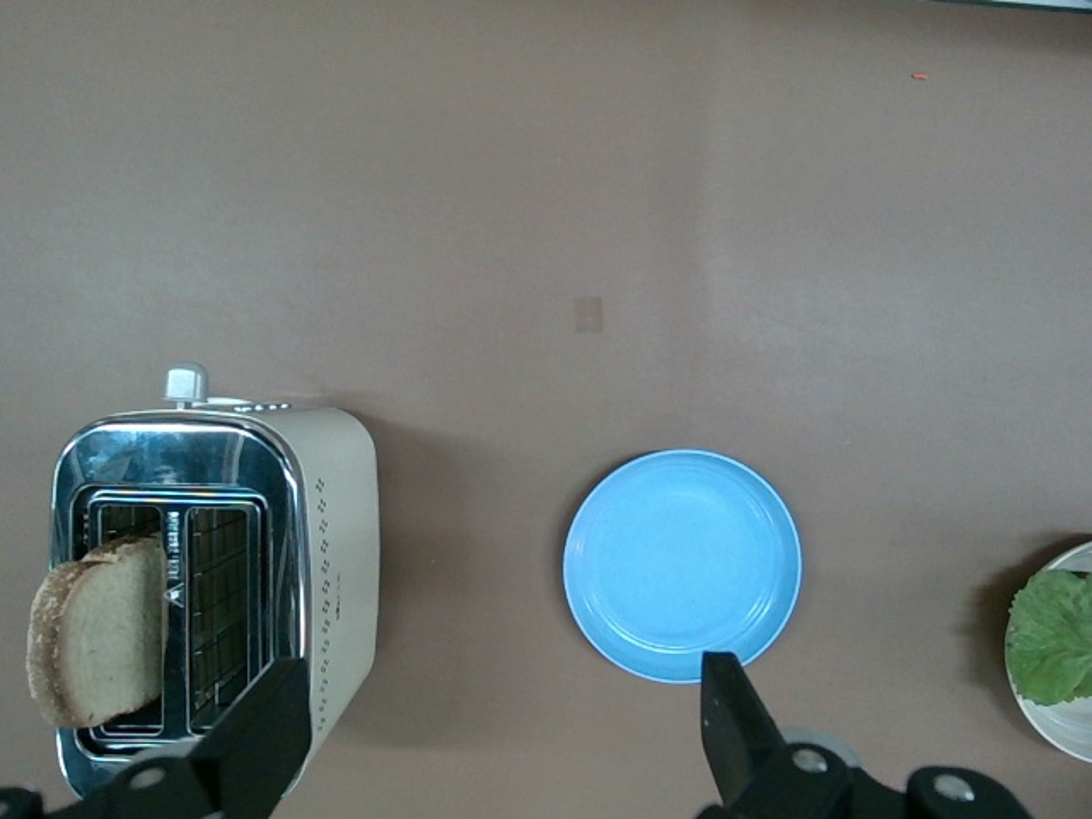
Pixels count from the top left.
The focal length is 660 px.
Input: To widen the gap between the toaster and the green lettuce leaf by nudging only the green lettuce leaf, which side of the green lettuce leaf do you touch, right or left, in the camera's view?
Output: left
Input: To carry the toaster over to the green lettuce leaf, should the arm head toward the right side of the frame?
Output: yes
